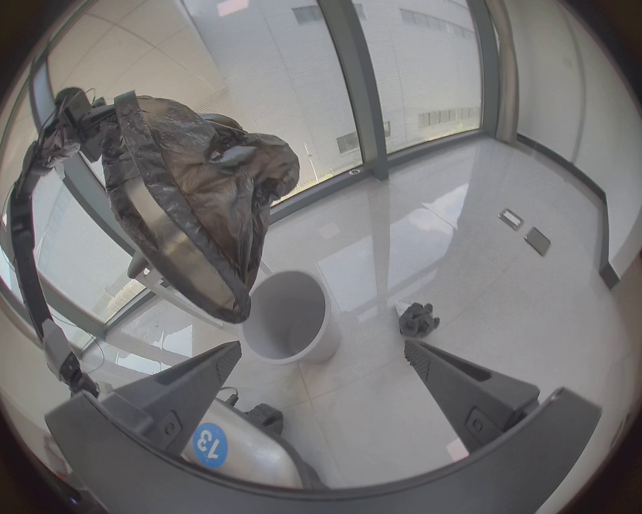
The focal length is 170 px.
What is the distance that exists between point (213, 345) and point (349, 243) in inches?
29.62

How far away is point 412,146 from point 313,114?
0.797 m

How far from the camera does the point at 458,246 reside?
1.905ft

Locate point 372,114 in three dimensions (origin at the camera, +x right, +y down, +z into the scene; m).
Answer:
(0.255, -0.711, 0.691)

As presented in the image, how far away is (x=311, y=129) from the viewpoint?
81.1 centimetres

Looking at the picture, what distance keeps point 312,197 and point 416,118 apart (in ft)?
3.177

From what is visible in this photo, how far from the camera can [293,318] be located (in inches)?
22.81

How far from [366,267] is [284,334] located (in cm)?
38.6

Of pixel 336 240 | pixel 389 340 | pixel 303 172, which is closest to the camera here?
pixel 389 340

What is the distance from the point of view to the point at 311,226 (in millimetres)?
895

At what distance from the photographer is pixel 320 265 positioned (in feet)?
2.373

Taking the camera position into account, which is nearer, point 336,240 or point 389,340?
point 389,340

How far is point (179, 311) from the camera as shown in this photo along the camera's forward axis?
824 millimetres

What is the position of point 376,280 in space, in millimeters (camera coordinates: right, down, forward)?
(200, 83, 611)

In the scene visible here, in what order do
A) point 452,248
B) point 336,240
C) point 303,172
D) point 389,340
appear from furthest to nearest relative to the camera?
point 303,172 → point 336,240 → point 452,248 → point 389,340

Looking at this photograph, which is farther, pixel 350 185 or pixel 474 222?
pixel 350 185

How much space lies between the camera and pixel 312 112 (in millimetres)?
748

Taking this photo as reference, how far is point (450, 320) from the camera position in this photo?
0.449 meters

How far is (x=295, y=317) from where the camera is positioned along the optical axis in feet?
1.905

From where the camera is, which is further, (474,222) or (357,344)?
(474,222)

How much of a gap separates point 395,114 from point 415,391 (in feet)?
4.625

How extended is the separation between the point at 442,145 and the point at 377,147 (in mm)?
750

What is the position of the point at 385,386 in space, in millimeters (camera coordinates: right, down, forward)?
(182, 366, 405)
